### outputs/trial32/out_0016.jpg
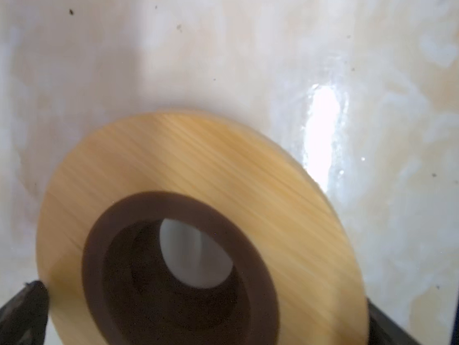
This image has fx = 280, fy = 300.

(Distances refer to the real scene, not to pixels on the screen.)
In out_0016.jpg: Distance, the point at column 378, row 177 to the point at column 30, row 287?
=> It comes to 4.7in.
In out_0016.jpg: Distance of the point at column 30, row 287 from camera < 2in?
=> no
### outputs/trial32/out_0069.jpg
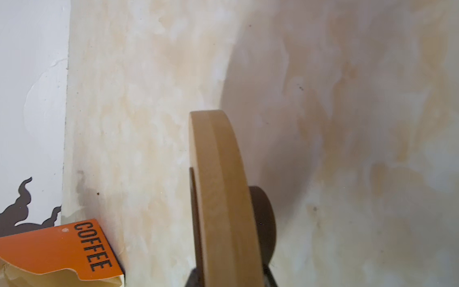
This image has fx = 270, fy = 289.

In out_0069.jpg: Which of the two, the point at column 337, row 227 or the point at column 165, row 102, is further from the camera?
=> Looks like the point at column 165, row 102.
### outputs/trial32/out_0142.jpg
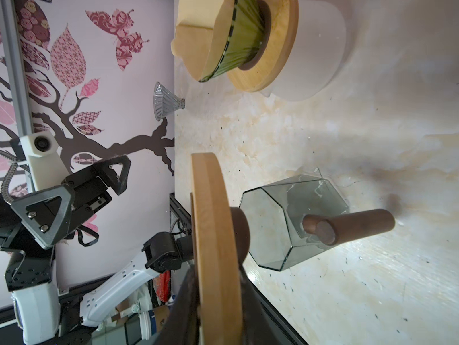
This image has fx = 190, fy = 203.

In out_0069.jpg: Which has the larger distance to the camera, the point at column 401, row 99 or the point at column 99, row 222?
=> That's the point at column 99, row 222.
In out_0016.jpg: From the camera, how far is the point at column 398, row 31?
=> About 3.8in.
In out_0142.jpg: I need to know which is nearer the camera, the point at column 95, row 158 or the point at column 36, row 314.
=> The point at column 36, row 314 is nearer.
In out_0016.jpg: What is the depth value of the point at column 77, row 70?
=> It's about 3.7in away.
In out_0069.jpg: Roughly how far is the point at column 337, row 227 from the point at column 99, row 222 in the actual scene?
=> ~13.6in
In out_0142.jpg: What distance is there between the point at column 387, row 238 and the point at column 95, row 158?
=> My estimate is 30.7in.
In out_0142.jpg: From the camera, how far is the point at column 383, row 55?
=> Somewhere near 7.5in.
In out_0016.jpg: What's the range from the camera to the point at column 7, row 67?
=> The depth is 3.6in.
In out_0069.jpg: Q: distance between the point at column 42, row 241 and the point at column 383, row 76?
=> 15.0in
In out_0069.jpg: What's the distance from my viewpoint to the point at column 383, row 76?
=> It's roughly 4.1in from the lens.
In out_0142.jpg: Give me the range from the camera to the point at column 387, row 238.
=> 8.1in, roughly.
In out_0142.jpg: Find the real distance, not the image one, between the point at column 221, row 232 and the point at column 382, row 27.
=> 9.6in
